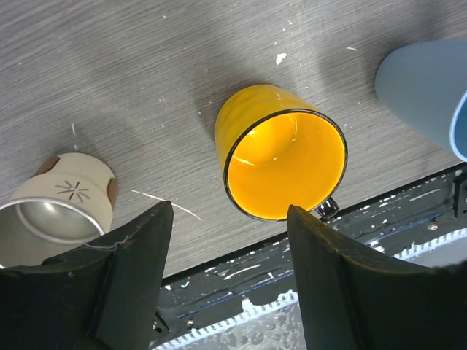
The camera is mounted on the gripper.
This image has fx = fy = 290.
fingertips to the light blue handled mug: 16.8 cm
